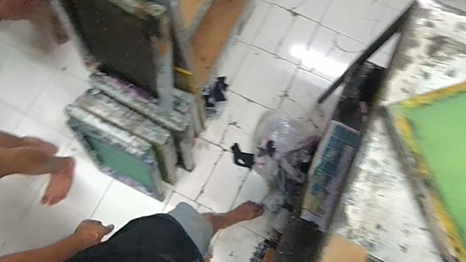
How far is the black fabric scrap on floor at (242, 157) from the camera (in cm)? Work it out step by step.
Endpoints: (230, 146), (254, 163)
True size ≈ 15.2 cm
Size in the image = √((254 − 230)² + (163 − 146)²) = 29 px
Focal length ≈ 270 px
Distance from the camera = focal length × true size / size in the image = 270 × 15.2 / 29 = 141.5 cm
